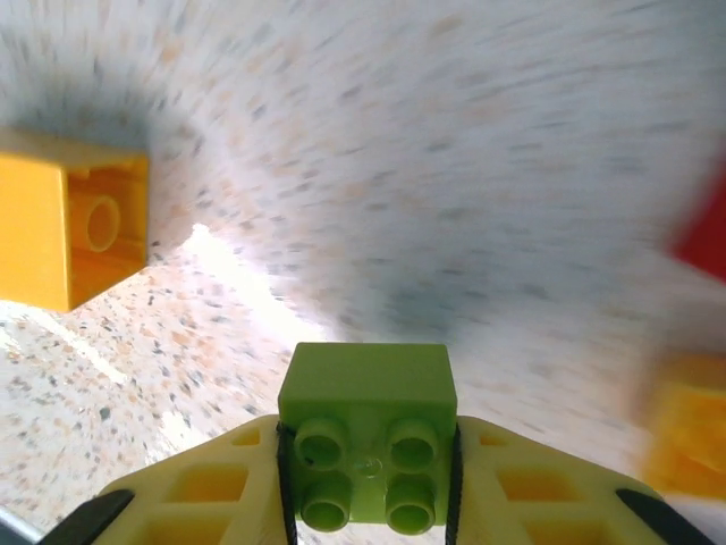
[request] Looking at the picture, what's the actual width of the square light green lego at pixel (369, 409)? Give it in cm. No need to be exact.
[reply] Somewhere near 3 cm.
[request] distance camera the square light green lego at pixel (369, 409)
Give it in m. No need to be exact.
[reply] About 0.08 m.
